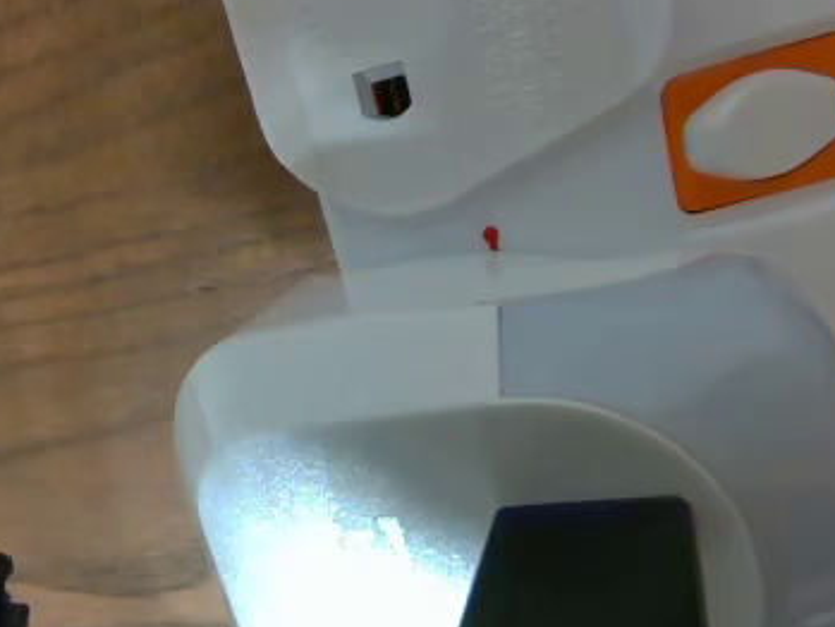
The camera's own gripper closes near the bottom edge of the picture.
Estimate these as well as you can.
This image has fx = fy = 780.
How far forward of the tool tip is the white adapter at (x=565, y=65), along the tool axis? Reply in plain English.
For the fingertips to be even with the white adapter at (x=565, y=65), the arm must advance 0.014 meters.
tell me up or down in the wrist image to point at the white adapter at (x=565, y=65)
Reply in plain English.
In the wrist camera frame, the gripper points at the white adapter at (x=565, y=65) by going up.
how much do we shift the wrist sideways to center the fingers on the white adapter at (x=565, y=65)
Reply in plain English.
The side-to-side move that centers the gripper on the white adapter at (x=565, y=65) is 0.022 meters to the right.
